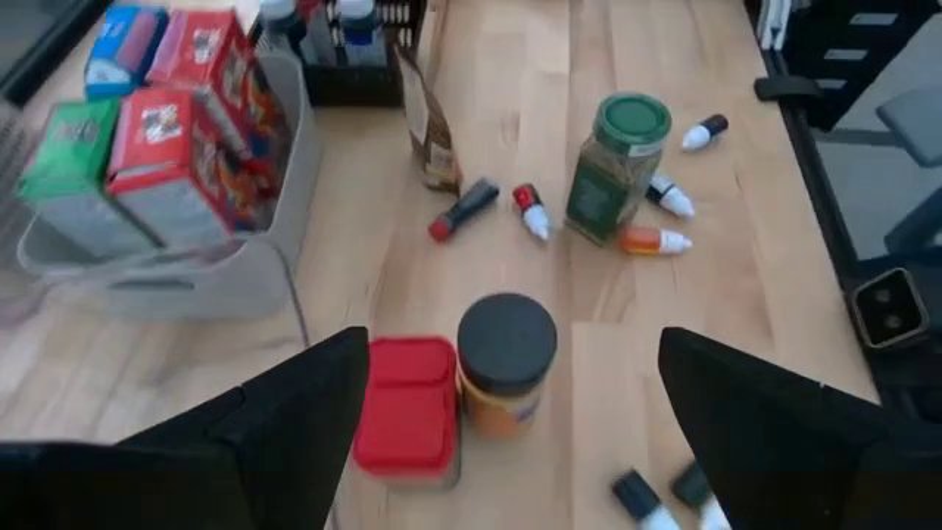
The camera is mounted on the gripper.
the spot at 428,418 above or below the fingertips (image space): Below.
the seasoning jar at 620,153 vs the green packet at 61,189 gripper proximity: The seasoning jar.
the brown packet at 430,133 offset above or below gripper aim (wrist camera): 30 millimetres up.
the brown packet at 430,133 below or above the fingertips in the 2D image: Above.
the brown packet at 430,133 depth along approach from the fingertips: 259 millimetres.
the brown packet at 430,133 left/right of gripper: Left.
